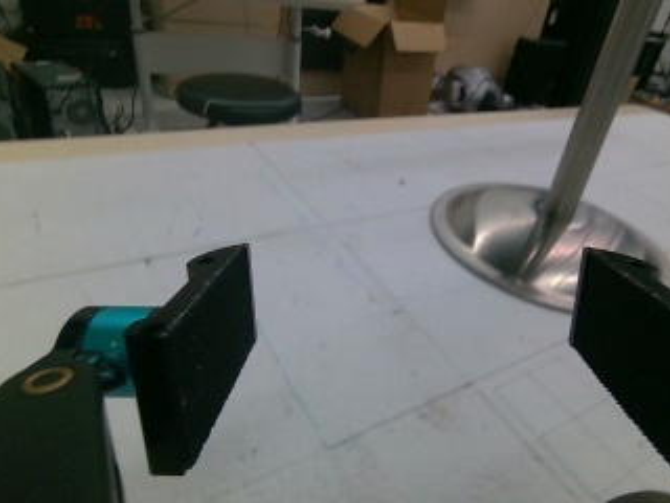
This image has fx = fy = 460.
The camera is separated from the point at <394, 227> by 27.4 centimeters.
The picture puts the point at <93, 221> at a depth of 24.9 centimeters.
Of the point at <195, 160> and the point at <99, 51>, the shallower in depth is the point at <195, 160>.
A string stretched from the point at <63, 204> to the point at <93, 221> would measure 2.6 centimeters.
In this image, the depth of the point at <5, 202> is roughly 25.6 centimeters.
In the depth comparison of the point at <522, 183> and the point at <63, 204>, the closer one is the point at <63, 204>.
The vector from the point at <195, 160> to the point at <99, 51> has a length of 229.6 centimeters.
